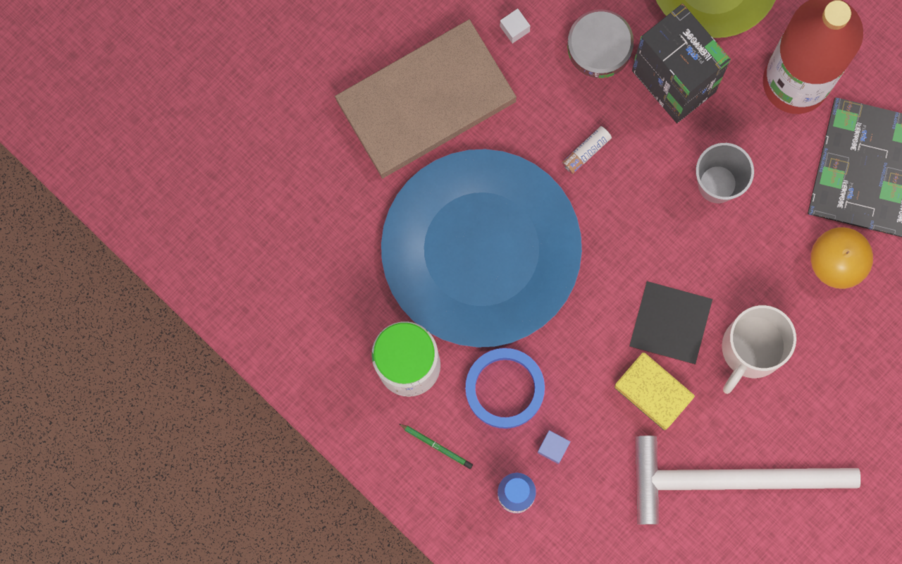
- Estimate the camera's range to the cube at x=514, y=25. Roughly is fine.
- The camera sees the cube at x=514, y=25 at a depth of 2.5 metres.
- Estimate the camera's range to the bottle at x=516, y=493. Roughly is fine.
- The camera sees the bottle at x=516, y=493 at a depth of 2.4 metres.
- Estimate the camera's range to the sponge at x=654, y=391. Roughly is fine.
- The camera sees the sponge at x=654, y=391 at a depth of 2.5 metres.
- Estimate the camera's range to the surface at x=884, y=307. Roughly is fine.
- The camera sees the surface at x=884, y=307 at a depth of 2.5 metres.
